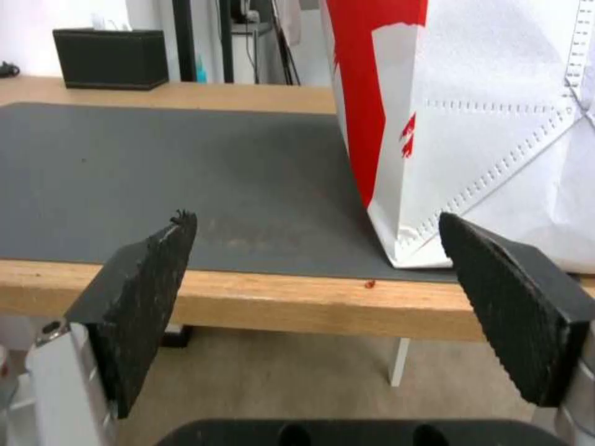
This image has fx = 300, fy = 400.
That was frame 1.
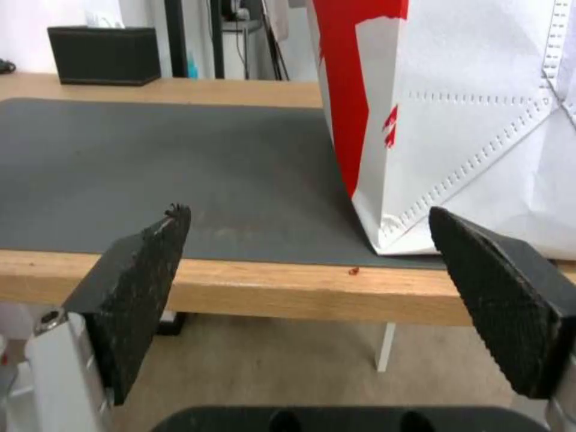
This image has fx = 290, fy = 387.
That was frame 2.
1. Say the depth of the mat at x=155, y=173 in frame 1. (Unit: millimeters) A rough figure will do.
380 mm.
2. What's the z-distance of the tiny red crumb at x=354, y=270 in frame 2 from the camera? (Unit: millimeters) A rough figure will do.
255 mm.
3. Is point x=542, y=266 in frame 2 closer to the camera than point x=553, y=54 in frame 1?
Yes.
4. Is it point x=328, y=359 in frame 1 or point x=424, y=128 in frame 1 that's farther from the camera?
Point x=328, y=359 in frame 1.
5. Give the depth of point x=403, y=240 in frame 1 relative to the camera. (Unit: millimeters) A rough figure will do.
251 mm.
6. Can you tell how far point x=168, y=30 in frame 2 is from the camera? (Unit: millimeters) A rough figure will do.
902 mm.
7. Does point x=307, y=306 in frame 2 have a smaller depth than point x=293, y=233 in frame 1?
Yes.
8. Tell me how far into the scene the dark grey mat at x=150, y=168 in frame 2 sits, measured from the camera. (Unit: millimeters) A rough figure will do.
374 mm.
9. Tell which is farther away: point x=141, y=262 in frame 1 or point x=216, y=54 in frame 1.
Point x=216, y=54 in frame 1.
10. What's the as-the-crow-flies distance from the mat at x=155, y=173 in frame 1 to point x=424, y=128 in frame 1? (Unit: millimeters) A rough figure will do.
317 mm.
